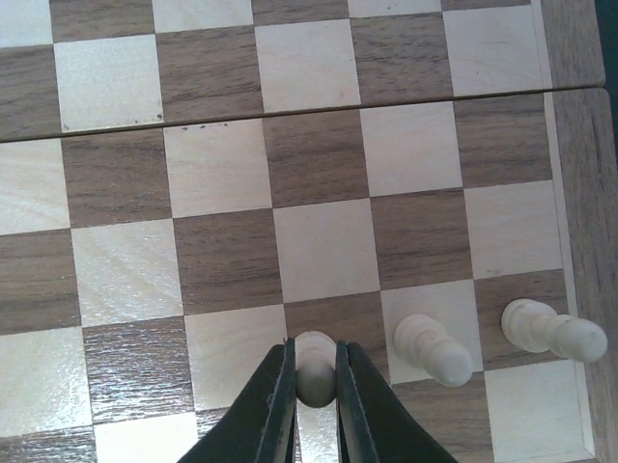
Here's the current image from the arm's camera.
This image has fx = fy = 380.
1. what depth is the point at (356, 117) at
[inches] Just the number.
4.7
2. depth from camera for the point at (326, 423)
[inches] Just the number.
4.6
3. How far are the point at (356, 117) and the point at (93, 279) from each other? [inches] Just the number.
3.7
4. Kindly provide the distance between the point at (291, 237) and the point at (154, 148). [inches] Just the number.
2.0
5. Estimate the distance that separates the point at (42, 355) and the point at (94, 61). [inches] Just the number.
3.6
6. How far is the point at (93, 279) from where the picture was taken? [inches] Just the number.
4.5
